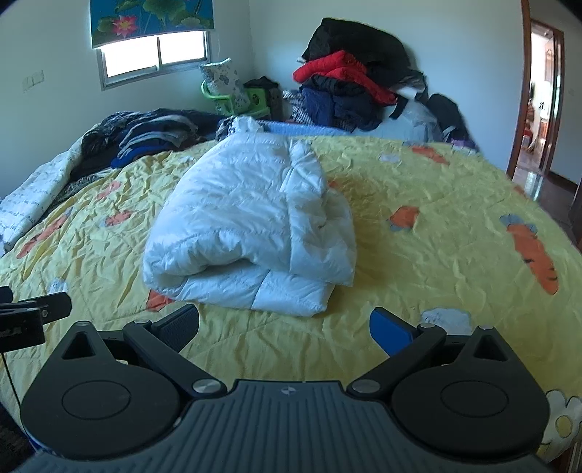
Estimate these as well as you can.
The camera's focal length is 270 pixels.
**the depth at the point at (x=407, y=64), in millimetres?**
1477 millimetres

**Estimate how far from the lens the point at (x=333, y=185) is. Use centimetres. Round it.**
55 centimetres

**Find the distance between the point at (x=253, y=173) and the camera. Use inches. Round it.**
14 inches

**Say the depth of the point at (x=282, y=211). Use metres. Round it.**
0.28 metres

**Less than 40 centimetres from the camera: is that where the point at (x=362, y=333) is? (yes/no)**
Yes

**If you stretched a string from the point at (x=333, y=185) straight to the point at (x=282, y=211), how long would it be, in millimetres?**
300 millimetres

